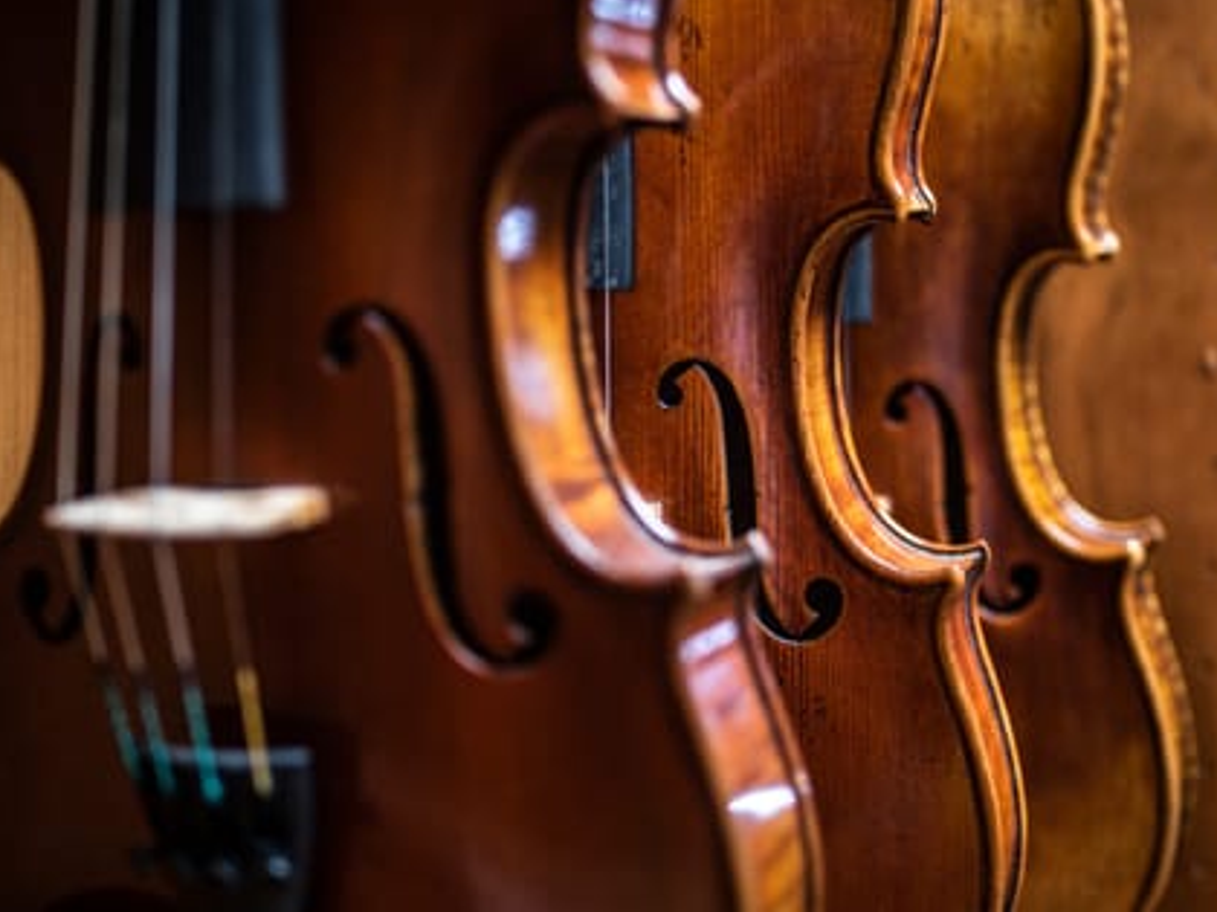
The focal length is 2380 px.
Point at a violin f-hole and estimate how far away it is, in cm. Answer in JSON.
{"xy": [433, 490], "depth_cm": 40.9}
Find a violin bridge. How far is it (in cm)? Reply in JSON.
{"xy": [195, 513], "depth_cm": 40.0}
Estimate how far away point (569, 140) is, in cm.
41.2
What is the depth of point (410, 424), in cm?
40.7
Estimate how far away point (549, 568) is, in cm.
39.7
